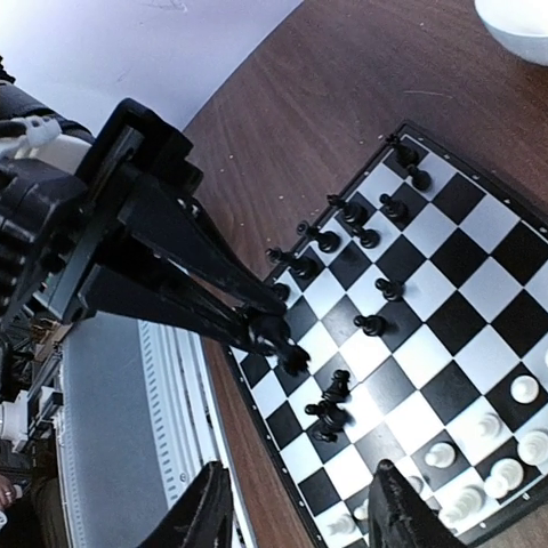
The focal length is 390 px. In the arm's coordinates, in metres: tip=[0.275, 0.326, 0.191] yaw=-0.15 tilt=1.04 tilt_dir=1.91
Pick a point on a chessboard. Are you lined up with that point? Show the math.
Chessboard: at (506, 356)
Where the gripper would land if lowered straight down: (465, 446)
Offset right in the picture ≈ 0.034 m
Offset up in the picture ≈ 0.050 m
Picture right, in the arm's axes = (cos(yaw), sin(yaw)) = (cos(-0.15), sin(-0.15)) = (0.989, -0.149)
Picture up, in the arm's axes = (-sin(yaw), cos(yaw)) = (0.149, 0.989)
Move = offset right · picture right + offset up · picture up = 0.034 · (0.989, -0.149) + 0.050 · (0.149, 0.989) = (0.041, 0.044) m
New position = tip + move = (0.275, 0.326) + (0.041, 0.044) = (0.316, 0.370) m
Length of the move = √(0.041² + 0.044²) = 0.060 m
Lined up (within 0.02 m)? 0.060 ≥ 0.02, so no
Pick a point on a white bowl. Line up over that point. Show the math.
White bowl: at (544, 42)
Where the gripper would land if lowered straight down: (465, 446)
Offset right in the picture ≈ 0.132 m
Offset up in the picture ≈ 0.227 m
Picture right, in the arm's axes = (cos(yaw), sin(yaw)) = (cos(-0.15), sin(-0.15)) = (0.989, -0.149)
Picture up, in the arm's axes = (-sin(yaw), cos(yaw)) = (0.149, 0.989)
Move = offset right · picture right + offset up · picture up = 0.132 · (0.989, -0.149) + 0.227 · (0.149, 0.989) = (0.164, 0.205) m
New position = tip + move = (0.275, 0.326) + (0.164, 0.205) = (0.439, 0.531) m
Length of the move = √(0.164² + 0.205²) = 0.263 m
Lined up before the move (within 0.02 m)? 0.263 ≥ 0.02, so no
